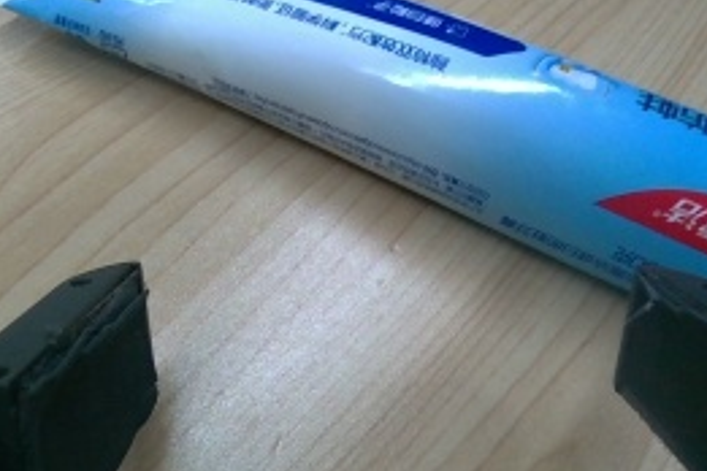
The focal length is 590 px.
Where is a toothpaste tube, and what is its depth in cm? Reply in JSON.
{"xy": [613, 177], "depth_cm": 11.0}
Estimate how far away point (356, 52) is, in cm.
11.9
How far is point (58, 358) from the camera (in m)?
0.070
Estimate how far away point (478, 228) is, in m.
0.139
